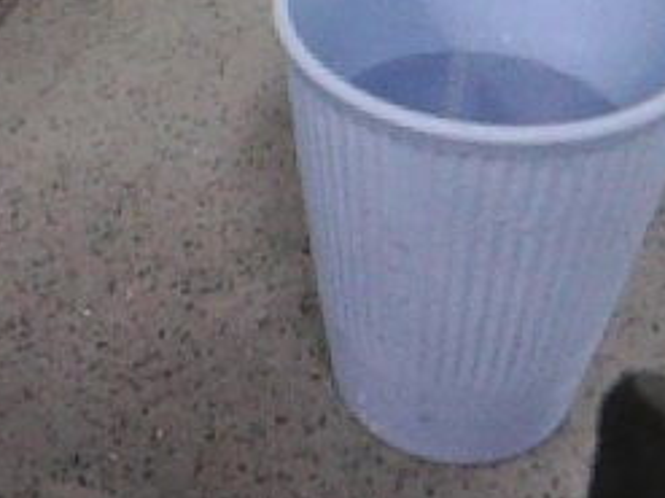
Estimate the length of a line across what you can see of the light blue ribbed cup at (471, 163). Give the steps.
True size ≈ 7.1 cm
Edges: (293, 86), (641, 236)
Apparent size = √((641 − 293)² + (236 − 86)²) = 379 px
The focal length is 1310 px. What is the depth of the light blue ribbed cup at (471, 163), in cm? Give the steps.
Distance from the camera = focal length × true size ÷ apparent size = 1310 × 7.1 ÷ 379 = 24.5 cm
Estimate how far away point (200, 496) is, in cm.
29.1
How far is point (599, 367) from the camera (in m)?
0.313
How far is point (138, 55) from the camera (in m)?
0.420
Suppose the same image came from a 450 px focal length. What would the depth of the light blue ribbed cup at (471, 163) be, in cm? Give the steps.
Distance from the camera = focal length × true size ÷ apparent size = 450 × 7.1 ÷ 379 = 8.4 cm
